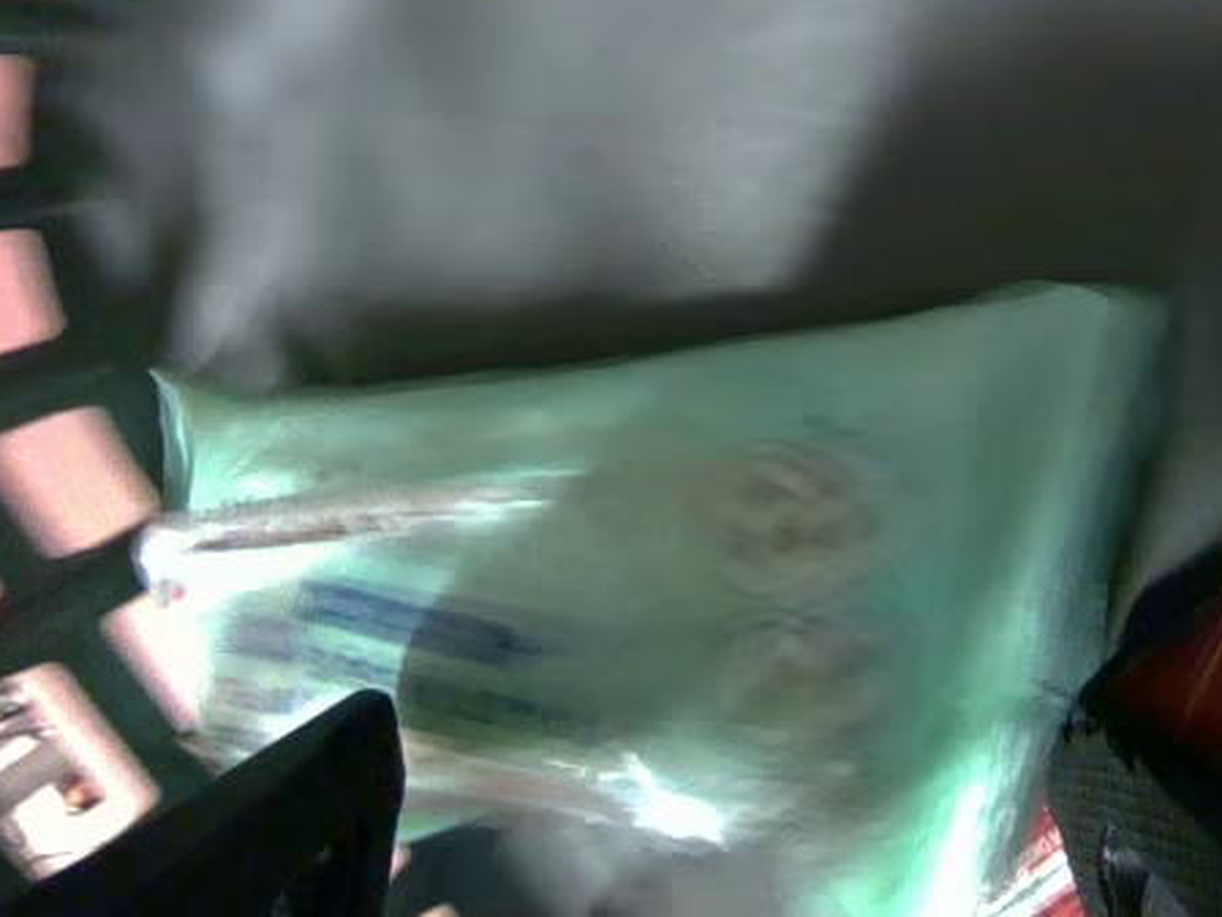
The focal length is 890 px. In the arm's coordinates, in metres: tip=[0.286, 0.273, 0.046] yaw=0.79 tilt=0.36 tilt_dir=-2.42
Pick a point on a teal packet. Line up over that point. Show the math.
Teal packet: at (706, 575)
Where the gripper would land: (745, 678)
Error right in the picture ≈ -0.005 m
Error up in the picture ≈ 0.012 m
Picture right, in the arm's axes = (cos(yaw), sin(yaw)) = (cos(0.79), sin(0.79)) = (0.704, 0.710)
Picture up, in the arm's axes = (-sin(yaw), cos(yaw)) = (-0.710, 0.704)
Move = error right × picture right + error up × picture up = -0.005 × (0.704, 0.710) + 0.012 × (-0.710, 0.704) = (-0.012, 0.005) m
Goal = tip + move = (0.286, 0.273) + (-0.012, 0.005) = (0.274, 0.278) m
Distance to move = √((-0.012)² + 0.005²) = 0.013 m
Lined up to begin with (within 0.02 m)? 0.013 < 0.02, so yes
